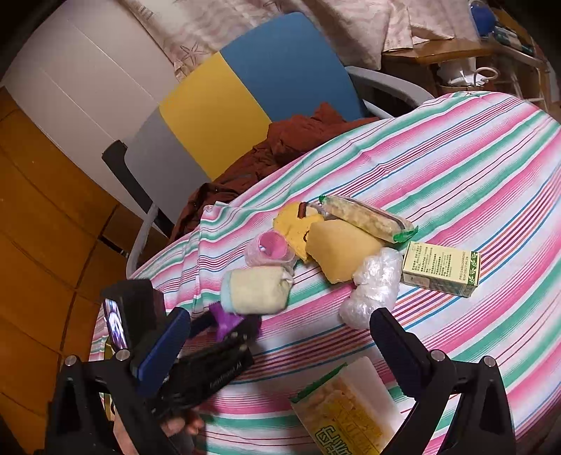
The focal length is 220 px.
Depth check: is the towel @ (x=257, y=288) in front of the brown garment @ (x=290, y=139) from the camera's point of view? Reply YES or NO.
YES.

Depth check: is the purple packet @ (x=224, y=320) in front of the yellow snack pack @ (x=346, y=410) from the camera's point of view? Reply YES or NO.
NO.

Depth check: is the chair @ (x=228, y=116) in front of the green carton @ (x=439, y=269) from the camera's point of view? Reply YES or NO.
NO.

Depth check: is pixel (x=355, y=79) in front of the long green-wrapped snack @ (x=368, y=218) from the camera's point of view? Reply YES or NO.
NO.

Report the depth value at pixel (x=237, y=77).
25 in.

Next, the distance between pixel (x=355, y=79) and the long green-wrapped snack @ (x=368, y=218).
30 in.

